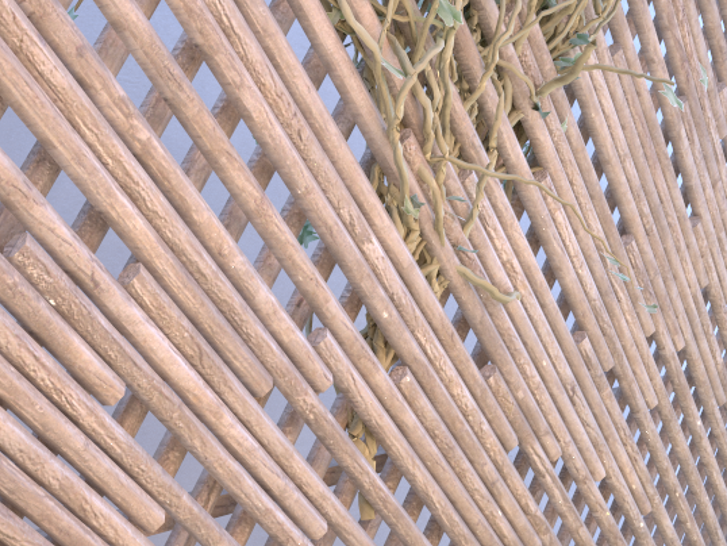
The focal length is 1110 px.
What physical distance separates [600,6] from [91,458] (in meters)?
1.19

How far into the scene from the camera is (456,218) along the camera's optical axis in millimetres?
1803

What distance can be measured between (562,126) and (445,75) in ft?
1.24

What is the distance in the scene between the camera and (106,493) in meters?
1.26

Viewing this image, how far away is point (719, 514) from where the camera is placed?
2.83 m

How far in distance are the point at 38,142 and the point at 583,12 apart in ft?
3.45

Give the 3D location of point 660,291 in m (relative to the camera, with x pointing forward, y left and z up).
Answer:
(2.37, -0.59, -0.04)

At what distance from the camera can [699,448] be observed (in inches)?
102

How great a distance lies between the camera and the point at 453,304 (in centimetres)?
399

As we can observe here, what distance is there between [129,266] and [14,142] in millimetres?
1669

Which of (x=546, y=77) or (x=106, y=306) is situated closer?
(x=106, y=306)

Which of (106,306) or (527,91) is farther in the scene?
(527,91)

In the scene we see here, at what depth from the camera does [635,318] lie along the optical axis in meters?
2.28

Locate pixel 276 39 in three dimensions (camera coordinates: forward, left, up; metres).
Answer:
(1.51, 0.10, 0.25)

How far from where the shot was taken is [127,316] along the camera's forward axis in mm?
1292

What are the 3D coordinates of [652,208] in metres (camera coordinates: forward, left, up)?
(2.34, -0.55, 0.11)

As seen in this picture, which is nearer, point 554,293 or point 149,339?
point 149,339

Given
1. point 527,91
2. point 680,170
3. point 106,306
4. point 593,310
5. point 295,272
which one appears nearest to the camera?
point 106,306

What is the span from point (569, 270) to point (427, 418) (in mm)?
472

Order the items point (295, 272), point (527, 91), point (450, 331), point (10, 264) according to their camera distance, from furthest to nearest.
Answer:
1. point (527, 91)
2. point (450, 331)
3. point (295, 272)
4. point (10, 264)

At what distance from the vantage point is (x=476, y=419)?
1837 mm

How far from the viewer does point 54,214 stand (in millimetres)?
1232

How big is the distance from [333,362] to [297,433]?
109 millimetres
